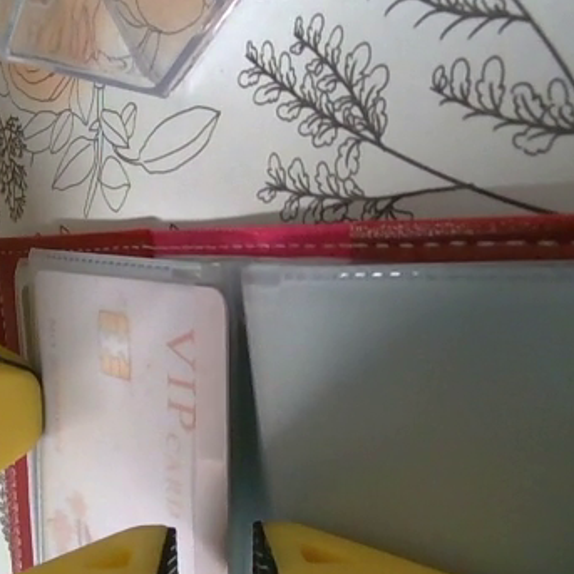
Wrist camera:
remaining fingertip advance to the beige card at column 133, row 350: 2.4 centimeters
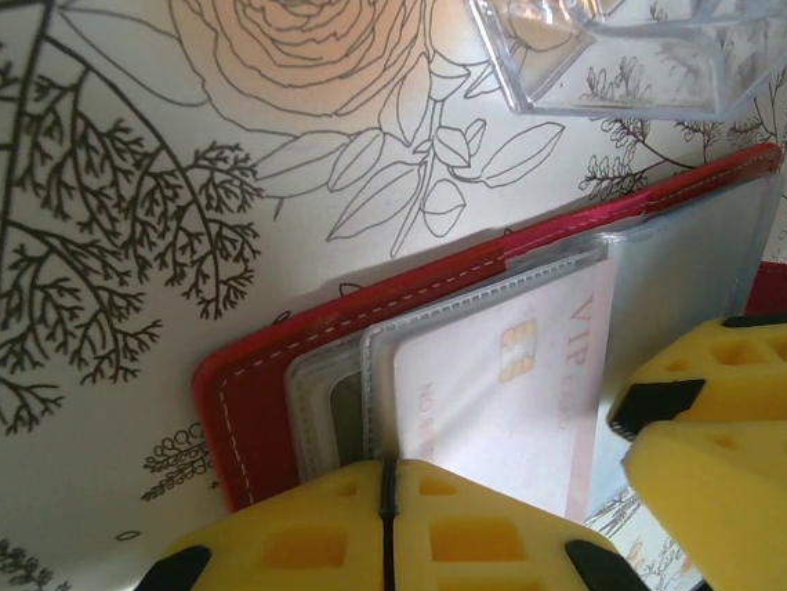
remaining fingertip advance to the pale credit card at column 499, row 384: 1.4 centimeters
